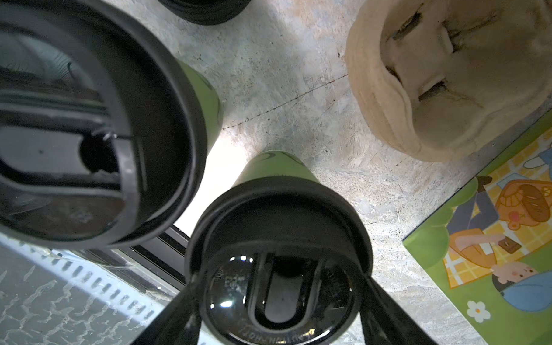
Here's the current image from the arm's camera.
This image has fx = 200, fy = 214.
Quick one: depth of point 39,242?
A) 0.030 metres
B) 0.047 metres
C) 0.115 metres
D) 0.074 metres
D)

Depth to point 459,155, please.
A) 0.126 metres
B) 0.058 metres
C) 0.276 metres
A)

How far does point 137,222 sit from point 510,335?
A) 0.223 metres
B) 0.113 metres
A)

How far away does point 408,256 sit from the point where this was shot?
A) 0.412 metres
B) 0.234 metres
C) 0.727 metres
B)

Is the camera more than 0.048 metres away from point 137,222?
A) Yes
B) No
A)

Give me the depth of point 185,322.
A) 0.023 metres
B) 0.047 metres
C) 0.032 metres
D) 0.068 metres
D)

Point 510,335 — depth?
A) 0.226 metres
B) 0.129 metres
B)

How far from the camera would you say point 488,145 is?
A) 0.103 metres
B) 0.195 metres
B)

